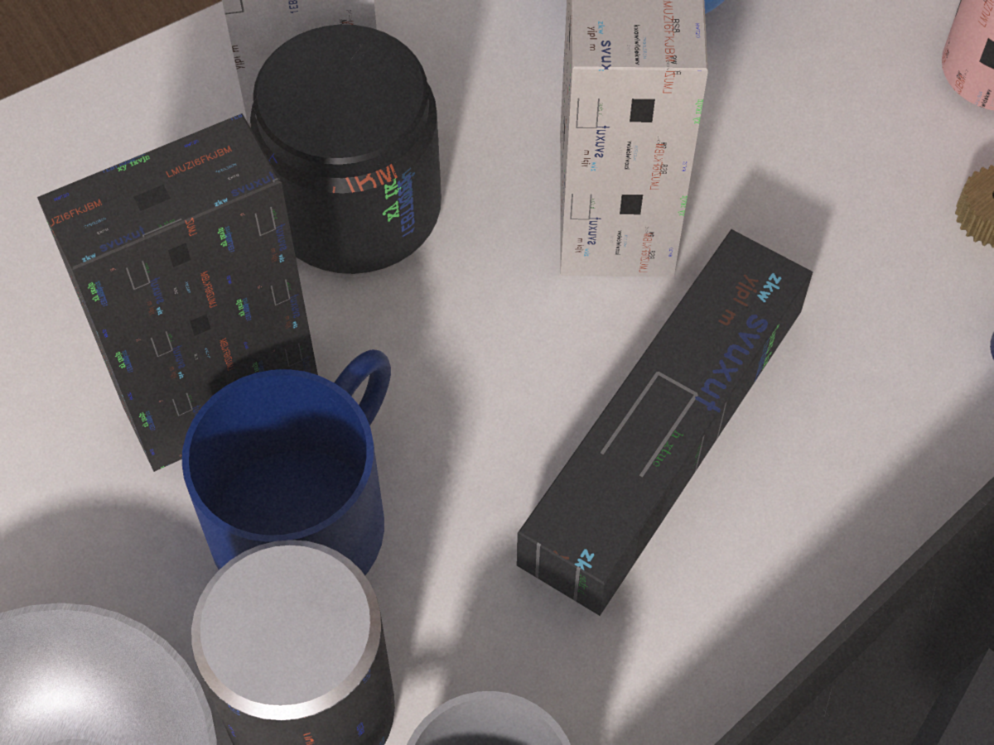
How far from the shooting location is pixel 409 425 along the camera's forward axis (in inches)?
33.18

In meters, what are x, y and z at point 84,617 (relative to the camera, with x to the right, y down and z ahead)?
(-0.175, 0.104, 0.743)

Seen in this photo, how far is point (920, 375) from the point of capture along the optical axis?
85.6cm

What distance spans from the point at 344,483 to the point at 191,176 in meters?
0.19

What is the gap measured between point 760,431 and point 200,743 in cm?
30.2

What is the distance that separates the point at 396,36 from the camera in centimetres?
95.8

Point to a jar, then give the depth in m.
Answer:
(350,146), 0.803 m

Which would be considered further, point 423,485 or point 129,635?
point 423,485

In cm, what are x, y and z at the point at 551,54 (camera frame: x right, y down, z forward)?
(3.0, -17.4, 95.2)

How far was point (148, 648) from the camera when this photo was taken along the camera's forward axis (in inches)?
29.28

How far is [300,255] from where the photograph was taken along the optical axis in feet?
2.88

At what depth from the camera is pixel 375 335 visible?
0.87 metres

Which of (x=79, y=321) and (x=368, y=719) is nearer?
(x=368, y=719)

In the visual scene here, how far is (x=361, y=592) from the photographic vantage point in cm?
68.4

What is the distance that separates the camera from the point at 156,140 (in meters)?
0.93

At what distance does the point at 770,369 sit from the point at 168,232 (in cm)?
32.0

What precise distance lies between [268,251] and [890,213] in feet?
1.14

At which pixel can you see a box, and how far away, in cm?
(629, 132), 77.7 cm
